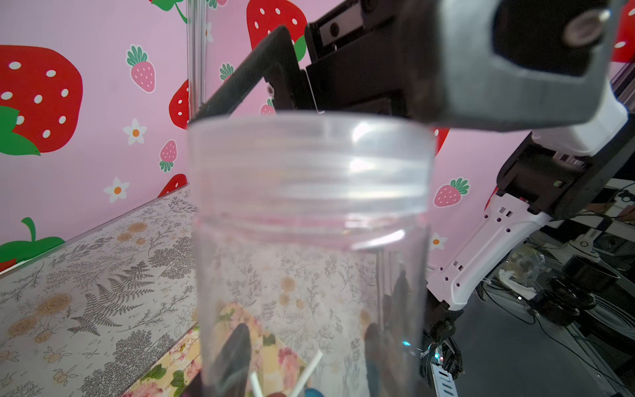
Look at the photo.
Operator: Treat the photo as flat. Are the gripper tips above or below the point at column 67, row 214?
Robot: below
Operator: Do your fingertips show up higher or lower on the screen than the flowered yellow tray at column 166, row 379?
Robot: higher
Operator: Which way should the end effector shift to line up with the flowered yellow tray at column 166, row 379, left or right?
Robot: left
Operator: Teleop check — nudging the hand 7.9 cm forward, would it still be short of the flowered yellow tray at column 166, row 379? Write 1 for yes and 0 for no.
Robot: 1
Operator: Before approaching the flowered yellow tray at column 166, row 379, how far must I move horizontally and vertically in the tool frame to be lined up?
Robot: left by 21.4 cm, down by 27.8 cm
